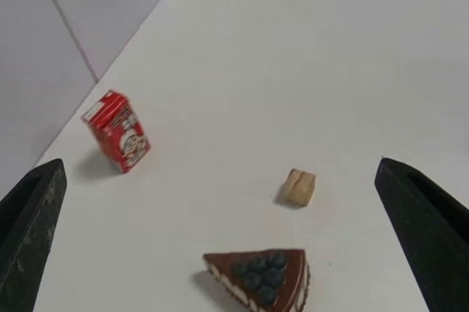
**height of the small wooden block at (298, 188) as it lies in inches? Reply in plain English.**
I'd say 1.0 inches.

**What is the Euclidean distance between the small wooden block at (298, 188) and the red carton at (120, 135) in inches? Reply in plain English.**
Close to 7.8 inches.

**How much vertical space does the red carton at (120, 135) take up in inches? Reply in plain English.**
It stands 3.7 inches high.

